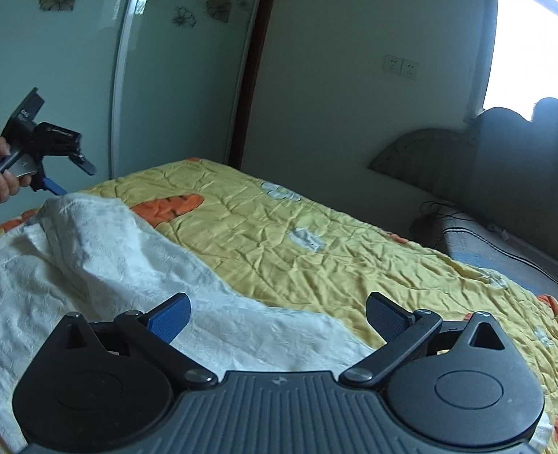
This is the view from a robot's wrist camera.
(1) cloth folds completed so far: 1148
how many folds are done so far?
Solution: 1148 folds
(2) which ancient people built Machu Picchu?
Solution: The Inca built Machu Picchu.
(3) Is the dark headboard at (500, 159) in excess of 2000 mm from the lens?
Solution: no
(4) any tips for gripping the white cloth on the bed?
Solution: Pinch a raised fold and lift slowly so it doesn't drag the quilt along with it.
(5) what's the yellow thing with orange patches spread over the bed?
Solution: It's a quilt or bedspread.
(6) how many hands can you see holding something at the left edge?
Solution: Just one hand is visible there.
